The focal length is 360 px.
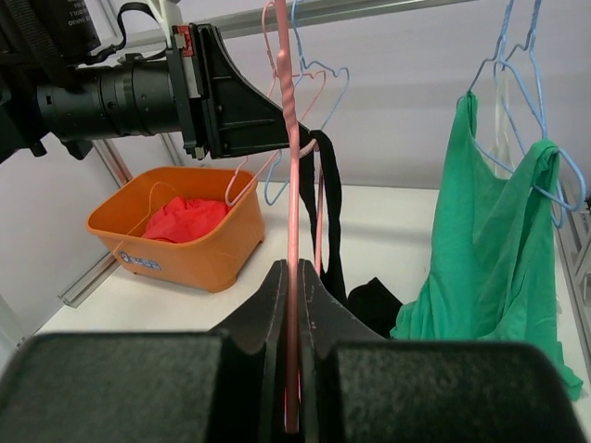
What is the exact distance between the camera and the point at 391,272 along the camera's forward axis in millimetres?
754

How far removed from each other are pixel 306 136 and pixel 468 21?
61.0 centimetres

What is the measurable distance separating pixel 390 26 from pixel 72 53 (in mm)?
693

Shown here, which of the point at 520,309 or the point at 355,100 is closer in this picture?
the point at 520,309

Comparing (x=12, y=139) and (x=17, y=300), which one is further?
(x=17, y=300)

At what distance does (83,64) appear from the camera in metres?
0.279

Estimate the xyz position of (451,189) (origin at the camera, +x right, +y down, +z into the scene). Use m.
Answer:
(0.253, -0.052, 0.585)

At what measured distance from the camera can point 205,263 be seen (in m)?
0.733

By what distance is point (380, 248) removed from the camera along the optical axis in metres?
0.811

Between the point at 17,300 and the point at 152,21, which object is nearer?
the point at 17,300

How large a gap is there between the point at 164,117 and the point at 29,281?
31.74 inches

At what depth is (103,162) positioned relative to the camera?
0.918 m

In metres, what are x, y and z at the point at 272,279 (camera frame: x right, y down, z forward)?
(-0.008, 0.019, 0.118)

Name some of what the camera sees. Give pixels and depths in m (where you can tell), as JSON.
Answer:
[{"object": "black strap", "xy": [329, 212]}, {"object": "table", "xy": [388, 235], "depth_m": 0.842}]

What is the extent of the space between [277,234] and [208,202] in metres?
0.191

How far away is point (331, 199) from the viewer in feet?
1.100

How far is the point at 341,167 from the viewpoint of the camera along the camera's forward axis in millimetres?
1042

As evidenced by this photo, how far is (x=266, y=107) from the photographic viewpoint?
0.980 ft
